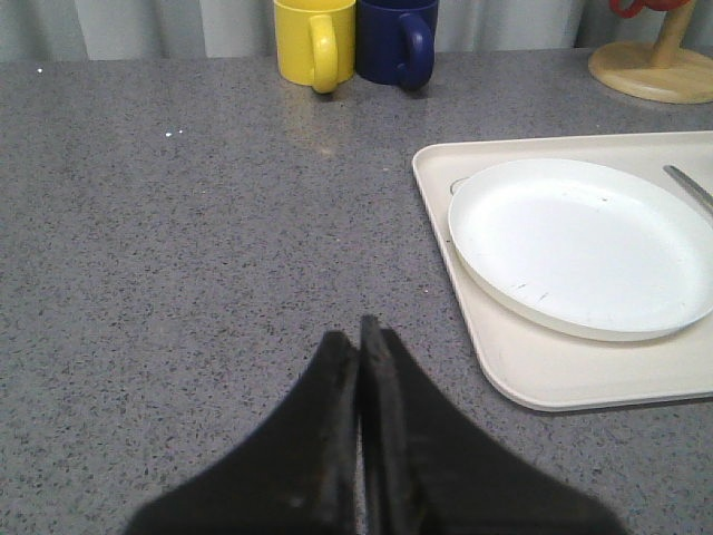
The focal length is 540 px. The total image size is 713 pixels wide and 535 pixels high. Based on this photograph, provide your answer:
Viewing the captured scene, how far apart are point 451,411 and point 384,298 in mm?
276

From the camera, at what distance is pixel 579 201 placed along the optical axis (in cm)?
43.7

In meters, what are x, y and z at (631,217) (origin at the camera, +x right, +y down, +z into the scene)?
(0.209, -0.019, 0.421)

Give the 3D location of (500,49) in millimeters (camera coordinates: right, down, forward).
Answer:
(182, -245, 697)

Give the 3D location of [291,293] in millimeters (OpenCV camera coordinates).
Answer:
(-44, 34, 359)

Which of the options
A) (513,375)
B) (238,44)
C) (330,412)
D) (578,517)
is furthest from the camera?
(238,44)

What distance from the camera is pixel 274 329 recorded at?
1.103ft

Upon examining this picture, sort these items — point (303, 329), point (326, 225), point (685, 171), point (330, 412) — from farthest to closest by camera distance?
1. point (685, 171)
2. point (326, 225)
3. point (303, 329)
4. point (330, 412)

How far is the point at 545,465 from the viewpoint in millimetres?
273

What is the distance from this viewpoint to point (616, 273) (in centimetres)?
37.4

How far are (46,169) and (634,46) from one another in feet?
2.169

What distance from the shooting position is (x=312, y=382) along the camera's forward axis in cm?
9.4

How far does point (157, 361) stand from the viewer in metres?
0.317

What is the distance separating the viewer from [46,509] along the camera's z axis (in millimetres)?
253

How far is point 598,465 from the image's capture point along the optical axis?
273 mm

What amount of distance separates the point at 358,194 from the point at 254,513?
1.301ft

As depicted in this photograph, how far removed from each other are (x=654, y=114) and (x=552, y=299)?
1.046 feet

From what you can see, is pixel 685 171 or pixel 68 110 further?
pixel 68 110

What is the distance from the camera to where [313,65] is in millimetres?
550

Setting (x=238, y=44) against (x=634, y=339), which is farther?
(x=238, y=44)

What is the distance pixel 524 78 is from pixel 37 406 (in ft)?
1.843

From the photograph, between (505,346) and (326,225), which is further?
(326,225)

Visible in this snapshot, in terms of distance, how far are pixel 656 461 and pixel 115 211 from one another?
1.284 ft
